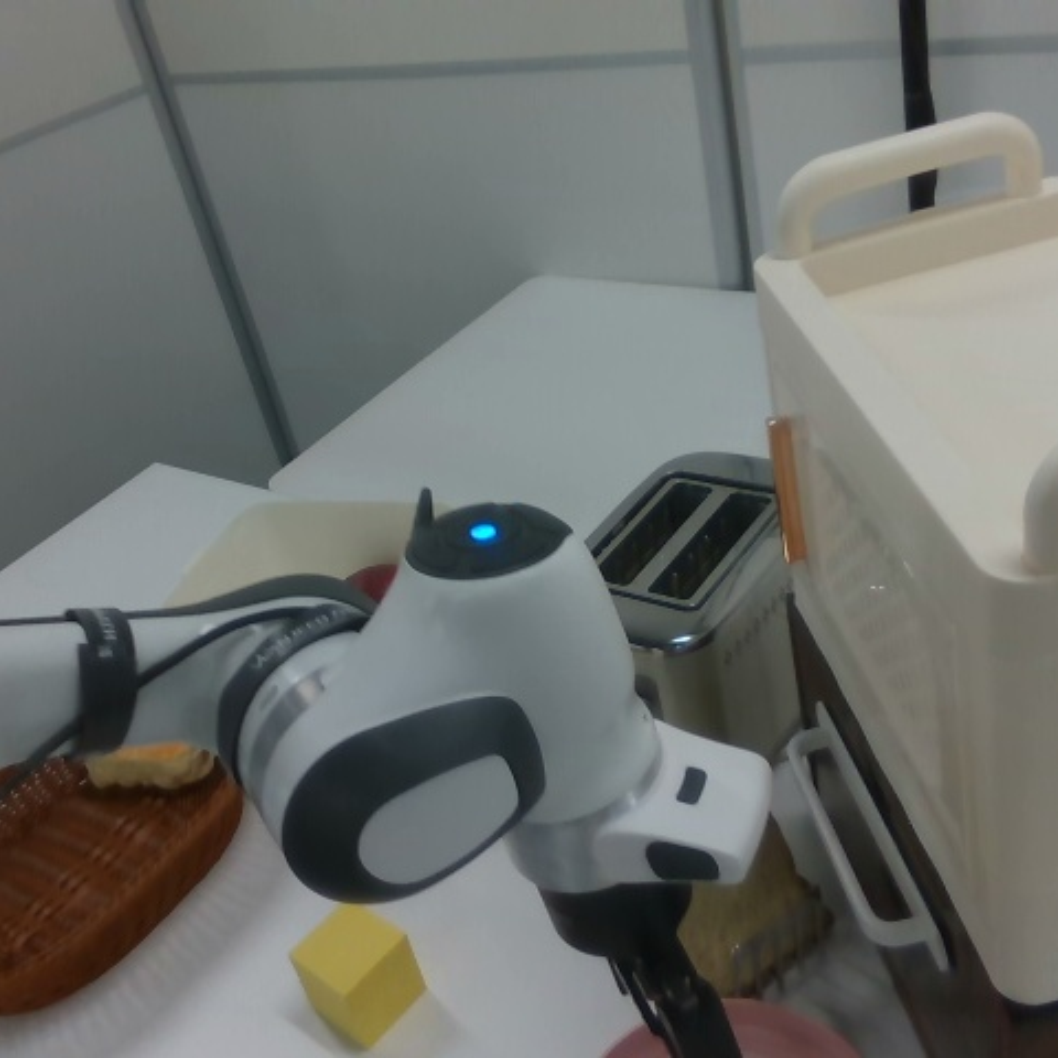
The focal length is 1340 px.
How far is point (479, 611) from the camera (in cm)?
53.4
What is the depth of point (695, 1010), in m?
0.631
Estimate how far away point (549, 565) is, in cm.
54.1
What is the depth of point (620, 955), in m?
0.647
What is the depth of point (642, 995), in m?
0.671
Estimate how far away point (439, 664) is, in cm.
53.7
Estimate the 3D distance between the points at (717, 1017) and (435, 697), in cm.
23.1
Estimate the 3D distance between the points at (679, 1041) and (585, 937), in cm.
6.5
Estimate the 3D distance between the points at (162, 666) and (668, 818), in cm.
23.6
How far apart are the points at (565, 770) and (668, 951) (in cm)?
13.7
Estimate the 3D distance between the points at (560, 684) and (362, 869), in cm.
10.9
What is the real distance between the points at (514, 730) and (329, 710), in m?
0.076
